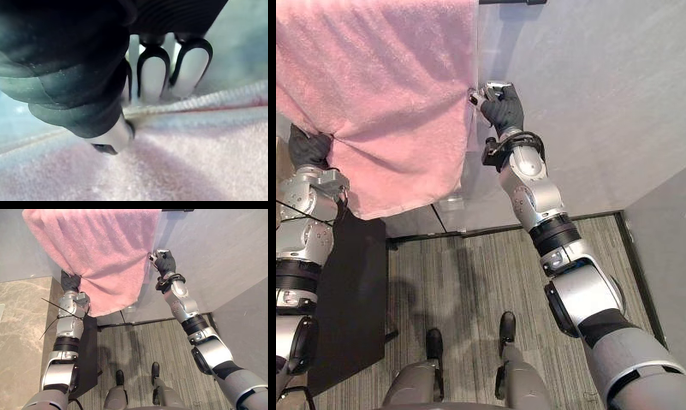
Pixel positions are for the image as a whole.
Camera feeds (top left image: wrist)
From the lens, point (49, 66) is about 5 cm away.
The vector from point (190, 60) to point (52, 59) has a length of 7 cm.
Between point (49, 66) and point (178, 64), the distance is 7 cm.
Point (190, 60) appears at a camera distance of 10 cm.
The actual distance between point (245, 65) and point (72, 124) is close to 15 cm.
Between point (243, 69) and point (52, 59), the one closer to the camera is point (52, 59).
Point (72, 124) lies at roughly 6 cm from the camera.
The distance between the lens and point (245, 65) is 15 cm.
